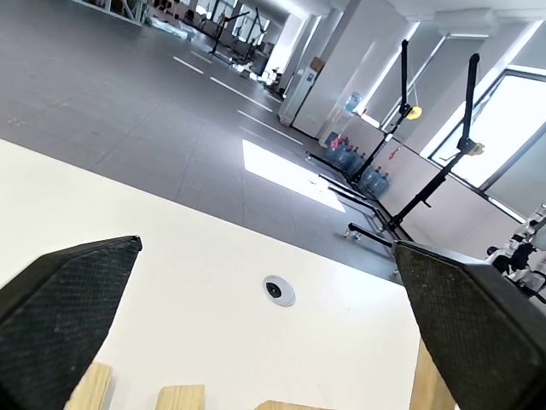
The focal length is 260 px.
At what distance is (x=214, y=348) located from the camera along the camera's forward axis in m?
0.289

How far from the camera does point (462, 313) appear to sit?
0.063 meters

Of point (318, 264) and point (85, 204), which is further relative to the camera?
point (318, 264)

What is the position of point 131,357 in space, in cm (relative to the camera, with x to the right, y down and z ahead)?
(-13.2, 12.5, 24.3)

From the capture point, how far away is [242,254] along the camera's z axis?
431 mm

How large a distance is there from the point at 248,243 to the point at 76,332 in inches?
15.68

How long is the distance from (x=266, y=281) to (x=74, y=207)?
0.281 m

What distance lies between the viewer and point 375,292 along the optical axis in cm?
55.6

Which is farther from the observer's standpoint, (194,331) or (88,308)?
(194,331)

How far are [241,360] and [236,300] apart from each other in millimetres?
80

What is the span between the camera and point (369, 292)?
1.784 feet

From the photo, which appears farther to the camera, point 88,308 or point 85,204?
point 85,204

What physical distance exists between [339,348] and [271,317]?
0.113 m

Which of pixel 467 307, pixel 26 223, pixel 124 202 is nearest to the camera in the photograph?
pixel 467 307

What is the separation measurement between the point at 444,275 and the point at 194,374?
26.4cm

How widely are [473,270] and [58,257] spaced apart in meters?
0.102

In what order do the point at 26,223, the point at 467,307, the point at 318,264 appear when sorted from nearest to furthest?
the point at 467,307 → the point at 26,223 → the point at 318,264

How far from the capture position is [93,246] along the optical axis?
0.245 ft

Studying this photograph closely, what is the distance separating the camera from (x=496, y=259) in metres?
1.641

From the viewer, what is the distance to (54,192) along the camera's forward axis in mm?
338

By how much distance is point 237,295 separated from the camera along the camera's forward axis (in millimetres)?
361

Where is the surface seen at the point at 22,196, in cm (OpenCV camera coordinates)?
(-30.2, -3.3, 31.1)

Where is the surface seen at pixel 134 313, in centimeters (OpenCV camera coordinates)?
(-14.6, 9.4, 27.5)
